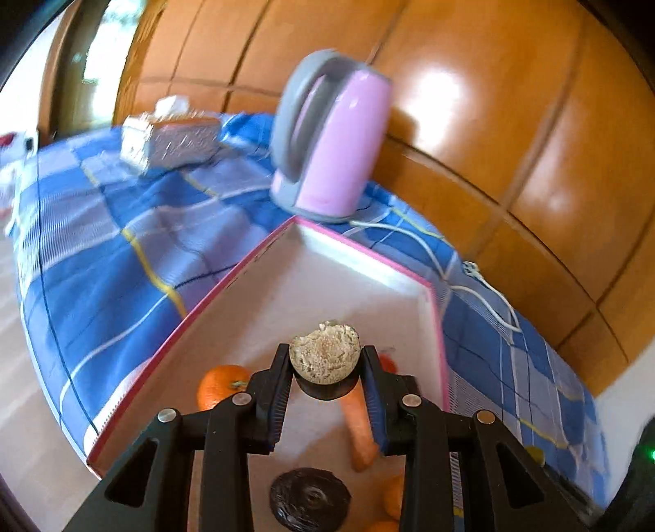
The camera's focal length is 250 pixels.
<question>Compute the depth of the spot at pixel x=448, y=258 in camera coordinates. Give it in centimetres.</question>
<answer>45.4 cm</answer>
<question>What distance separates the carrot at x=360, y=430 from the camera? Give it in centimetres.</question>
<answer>13.6 cm</answer>
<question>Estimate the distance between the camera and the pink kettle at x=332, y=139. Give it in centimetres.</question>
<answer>28.8 cm</answer>
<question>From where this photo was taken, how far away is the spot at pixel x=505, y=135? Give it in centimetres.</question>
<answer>33.7 cm</answer>
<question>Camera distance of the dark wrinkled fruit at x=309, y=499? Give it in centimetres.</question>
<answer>9.0 cm</answer>
